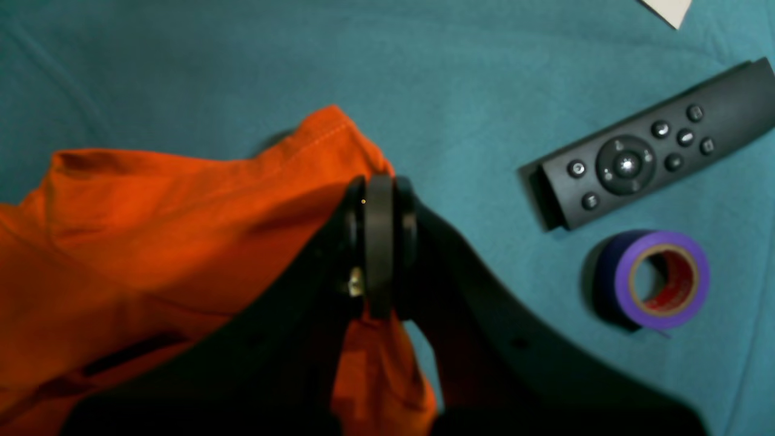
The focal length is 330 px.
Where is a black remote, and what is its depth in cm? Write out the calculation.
Location: (668, 141)
Opposite edges: (650, 108), (682, 177)
Span in the image = √((682 − 650)² + (177 − 108)²) = 76 px
Physical span ≈ 3.9 cm
Depth = focal length × physical span / span in the image = 330 × 3.9 / 76 = 16.9 cm
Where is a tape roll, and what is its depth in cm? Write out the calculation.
Location: (666, 310)
Opposite edges: (649, 328), (655, 231)
Span in the image = √((655 − 649)² + (328 − 231)²) = 97 px
Physical span ≈ 5.0 cm
Depth = focal length × physical span / span in the image = 330 × 5.0 / 97 = 17.0 cm
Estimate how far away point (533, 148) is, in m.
0.18
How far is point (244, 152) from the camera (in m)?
0.17
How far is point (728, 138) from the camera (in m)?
0.17
